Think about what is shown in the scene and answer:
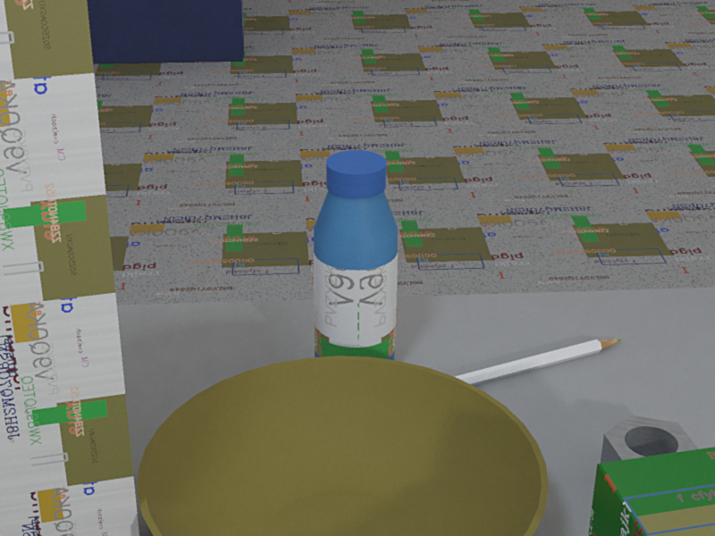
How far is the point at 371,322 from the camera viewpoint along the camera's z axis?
64.1 centimetres

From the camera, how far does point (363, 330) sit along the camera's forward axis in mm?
642

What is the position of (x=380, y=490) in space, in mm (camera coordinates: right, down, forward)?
(11, 103, 581)

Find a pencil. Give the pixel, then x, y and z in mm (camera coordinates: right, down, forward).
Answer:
(536, 362), at (97, 51, 676)

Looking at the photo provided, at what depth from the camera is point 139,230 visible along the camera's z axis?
2.49m

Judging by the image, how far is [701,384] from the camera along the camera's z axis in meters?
0.67

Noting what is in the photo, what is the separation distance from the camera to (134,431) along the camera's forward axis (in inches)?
24.68

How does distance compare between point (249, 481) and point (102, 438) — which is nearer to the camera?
point (102, 438)

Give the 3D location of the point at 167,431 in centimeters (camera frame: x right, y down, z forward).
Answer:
(-8.4, 7.2, 55.3)

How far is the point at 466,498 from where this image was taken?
56.2 centimetres

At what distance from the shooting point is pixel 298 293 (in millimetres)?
2273

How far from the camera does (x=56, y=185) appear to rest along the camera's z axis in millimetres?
430

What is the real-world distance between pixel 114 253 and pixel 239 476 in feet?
6.16

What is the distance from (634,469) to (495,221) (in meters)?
2.07

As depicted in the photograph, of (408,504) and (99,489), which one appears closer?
(99,489)

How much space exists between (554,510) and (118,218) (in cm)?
204.9

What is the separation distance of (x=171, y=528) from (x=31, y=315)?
120mm

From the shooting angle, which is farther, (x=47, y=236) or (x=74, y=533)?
(x=74, y=533)
